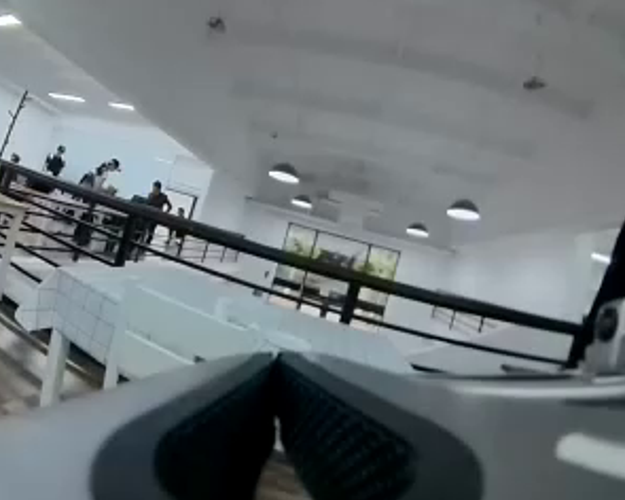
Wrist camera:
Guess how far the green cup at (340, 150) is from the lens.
The camera can't see the green cup from here.
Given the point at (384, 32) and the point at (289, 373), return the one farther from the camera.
The point at (384, 32) is further.
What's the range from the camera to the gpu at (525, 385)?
This photo doesn't show any gpu.
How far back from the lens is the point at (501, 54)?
I'd estimate 2.80 meters.
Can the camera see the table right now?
Yes.
